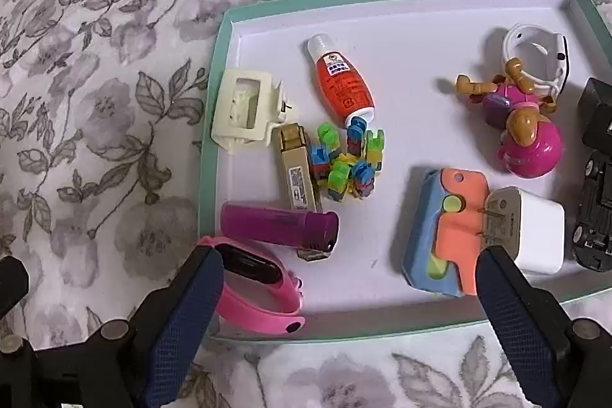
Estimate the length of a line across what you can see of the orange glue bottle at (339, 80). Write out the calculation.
Physical size ≈ 2.7 cm
Opposite edges: (321, 90), (357, 71)
Size in pixels = √((357 - 321)² + (90 - 71)²) = 41 px
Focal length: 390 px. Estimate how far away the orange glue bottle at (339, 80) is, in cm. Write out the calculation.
Distance = focal length · physical size / size in pixels = 390 · 2.7 / 41 = 25.7 cm
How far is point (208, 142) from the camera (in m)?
0.232
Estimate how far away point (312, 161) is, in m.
0.206
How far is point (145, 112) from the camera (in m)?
0.280
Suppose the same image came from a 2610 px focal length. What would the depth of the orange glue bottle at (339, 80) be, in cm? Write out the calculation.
Distance = focal length · physical size / size in pixels = 2610 · 2.7 / 41 = 171.9 cm
